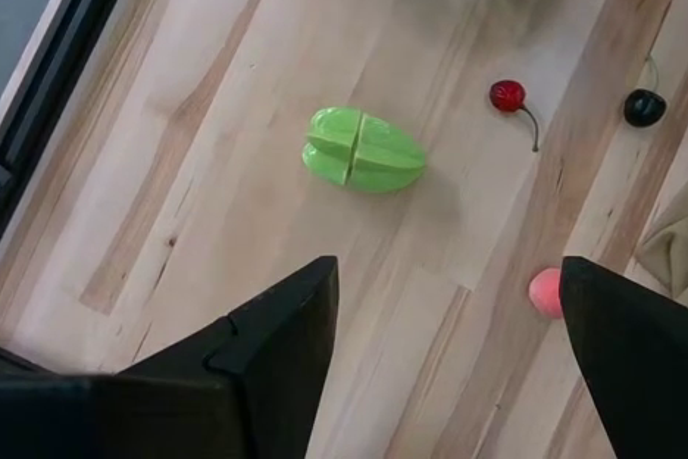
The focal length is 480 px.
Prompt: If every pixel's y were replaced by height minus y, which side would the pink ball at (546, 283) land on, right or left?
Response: right

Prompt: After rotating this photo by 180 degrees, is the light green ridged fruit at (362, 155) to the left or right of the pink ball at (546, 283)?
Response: right

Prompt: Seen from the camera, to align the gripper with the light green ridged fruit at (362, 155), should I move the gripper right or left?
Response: left

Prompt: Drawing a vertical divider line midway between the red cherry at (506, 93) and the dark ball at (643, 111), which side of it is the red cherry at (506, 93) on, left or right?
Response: left

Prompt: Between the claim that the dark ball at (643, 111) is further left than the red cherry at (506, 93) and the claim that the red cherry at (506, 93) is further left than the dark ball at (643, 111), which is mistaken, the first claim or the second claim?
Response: the first claim

